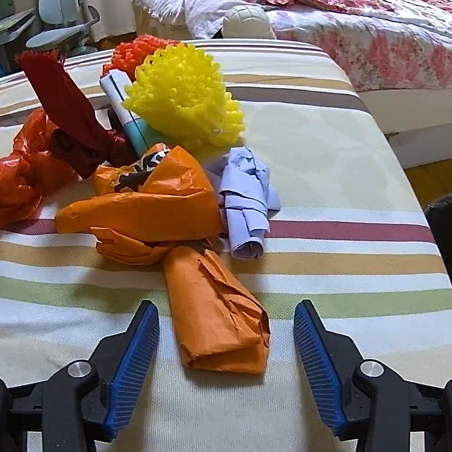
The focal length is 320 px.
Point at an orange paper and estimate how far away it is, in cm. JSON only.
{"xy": [221, 325], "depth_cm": 10.5}
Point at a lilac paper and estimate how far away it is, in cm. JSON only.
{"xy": [239, 176], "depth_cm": 14.7}
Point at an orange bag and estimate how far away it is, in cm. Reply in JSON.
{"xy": [12, 188], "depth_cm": 14.5}
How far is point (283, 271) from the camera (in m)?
0.137
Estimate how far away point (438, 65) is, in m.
0.722
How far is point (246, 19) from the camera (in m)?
0.468
